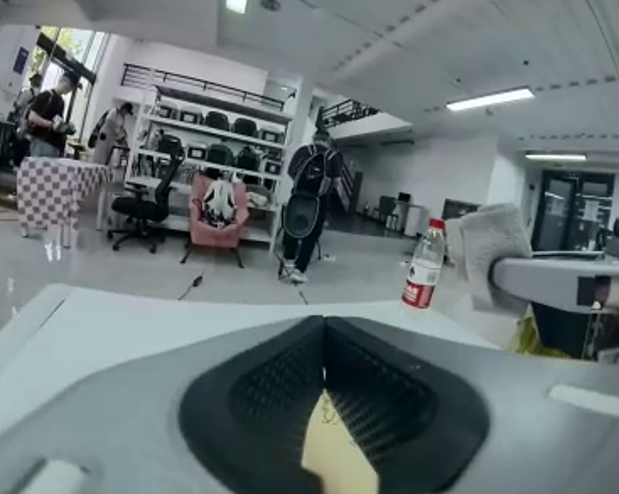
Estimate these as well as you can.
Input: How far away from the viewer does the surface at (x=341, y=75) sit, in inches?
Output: 128 inches.
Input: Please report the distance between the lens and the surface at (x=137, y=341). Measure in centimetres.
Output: 32 centimetres.
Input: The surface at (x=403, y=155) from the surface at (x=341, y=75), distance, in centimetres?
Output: 290 centimetres.
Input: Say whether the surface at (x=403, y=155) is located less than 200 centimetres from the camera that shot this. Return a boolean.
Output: False
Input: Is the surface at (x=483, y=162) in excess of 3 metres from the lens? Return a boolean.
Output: True
